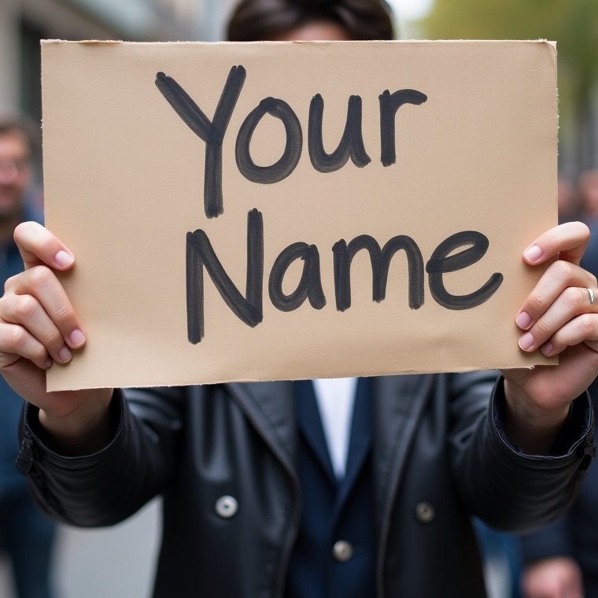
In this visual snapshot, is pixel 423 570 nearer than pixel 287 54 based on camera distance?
No

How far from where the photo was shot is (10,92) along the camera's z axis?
40.6ft

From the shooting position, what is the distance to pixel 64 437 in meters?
1.56

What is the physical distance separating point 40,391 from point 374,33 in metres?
0.93

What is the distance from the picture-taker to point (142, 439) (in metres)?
1.67

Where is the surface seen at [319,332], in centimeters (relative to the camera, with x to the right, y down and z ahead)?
(3, 5, 147)

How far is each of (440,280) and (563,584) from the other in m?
1.61

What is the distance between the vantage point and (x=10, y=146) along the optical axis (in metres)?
4.08

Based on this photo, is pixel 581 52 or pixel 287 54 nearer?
pixel 287 54

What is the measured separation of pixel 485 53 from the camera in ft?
4.75

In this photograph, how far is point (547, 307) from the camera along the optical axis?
1434mm

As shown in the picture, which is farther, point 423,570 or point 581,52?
point 581,52

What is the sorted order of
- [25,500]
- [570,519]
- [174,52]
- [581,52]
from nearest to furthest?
[174,52] → [570,519] → [25,500] → [581,52]

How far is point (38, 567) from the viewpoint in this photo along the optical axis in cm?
386

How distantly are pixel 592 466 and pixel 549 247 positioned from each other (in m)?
1.57

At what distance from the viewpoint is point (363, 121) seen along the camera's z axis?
1.46 meters

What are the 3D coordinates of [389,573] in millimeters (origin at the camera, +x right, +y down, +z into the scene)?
(149, 450, 1690)

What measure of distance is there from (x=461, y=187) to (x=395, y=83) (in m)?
0.18

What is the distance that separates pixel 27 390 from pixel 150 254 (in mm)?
261

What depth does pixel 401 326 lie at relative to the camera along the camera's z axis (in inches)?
58.1

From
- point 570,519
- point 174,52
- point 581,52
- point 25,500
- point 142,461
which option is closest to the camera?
point 174,52

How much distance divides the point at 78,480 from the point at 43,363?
0.83ft

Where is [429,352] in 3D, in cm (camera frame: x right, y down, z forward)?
(19, 8, 147)
